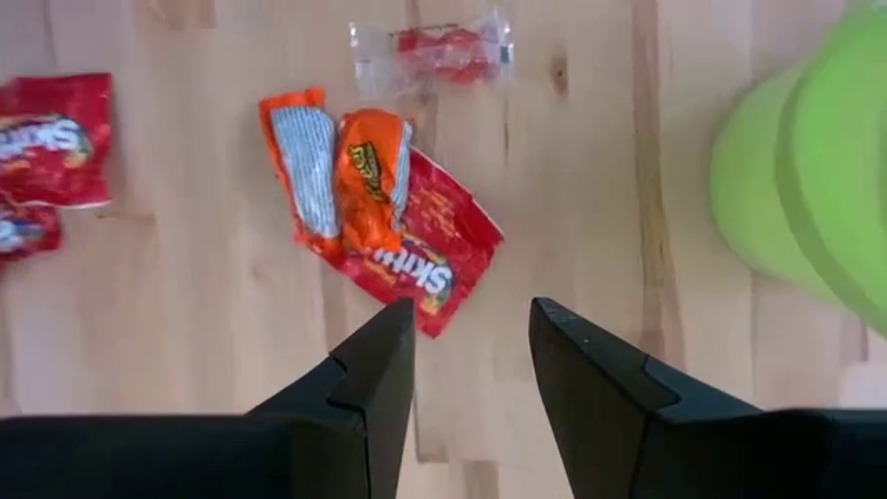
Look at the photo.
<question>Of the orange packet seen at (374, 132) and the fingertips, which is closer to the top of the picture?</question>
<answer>the orange packet seen at (374, 132)</answer>
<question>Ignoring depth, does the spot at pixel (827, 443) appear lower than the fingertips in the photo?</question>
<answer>yes</answer>
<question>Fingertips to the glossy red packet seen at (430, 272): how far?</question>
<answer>approximately 4.6 inches</answer>
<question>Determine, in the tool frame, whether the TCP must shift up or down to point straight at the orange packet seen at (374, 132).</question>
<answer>up</answer>
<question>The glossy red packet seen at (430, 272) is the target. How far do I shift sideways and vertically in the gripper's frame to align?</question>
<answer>left by 0.6 inches, down by 1.4 inches</answer>
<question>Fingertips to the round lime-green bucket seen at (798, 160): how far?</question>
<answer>approximately 4.6 inches</answer>
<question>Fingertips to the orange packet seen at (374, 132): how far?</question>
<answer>approximately 5.2 inches</answer>
